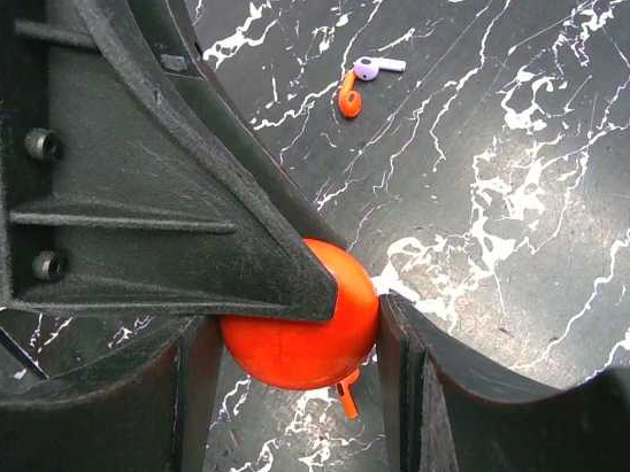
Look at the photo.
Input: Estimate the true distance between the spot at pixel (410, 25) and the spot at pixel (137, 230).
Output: Estimated: 25.6 centimeters.
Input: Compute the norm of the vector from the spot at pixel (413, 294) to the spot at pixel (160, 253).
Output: They're about 18.0 centimeters apart.
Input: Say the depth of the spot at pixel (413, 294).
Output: I'd say 26.5 centimeters.
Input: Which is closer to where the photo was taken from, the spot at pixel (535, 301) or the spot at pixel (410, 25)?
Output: The spot at pixel (535, 301) is closer.
